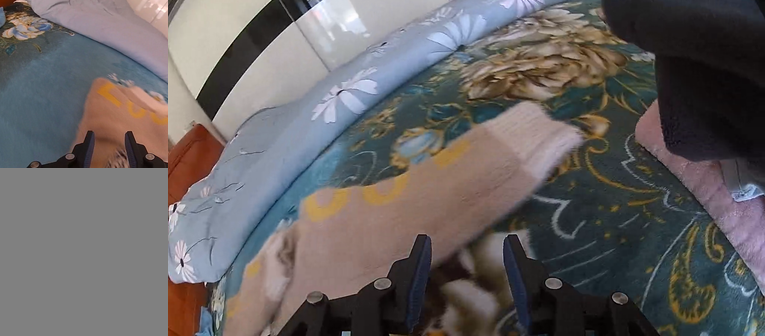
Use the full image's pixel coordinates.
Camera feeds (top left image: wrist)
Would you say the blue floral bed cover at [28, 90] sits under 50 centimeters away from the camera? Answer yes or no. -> yes
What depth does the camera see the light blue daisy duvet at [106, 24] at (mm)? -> 436 millimeters
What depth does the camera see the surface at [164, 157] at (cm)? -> 16.4 centimeters
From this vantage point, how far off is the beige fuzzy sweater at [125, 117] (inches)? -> 7.5 inches
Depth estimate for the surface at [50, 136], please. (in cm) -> 17.6 centimeters
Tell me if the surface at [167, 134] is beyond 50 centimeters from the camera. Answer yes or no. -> no
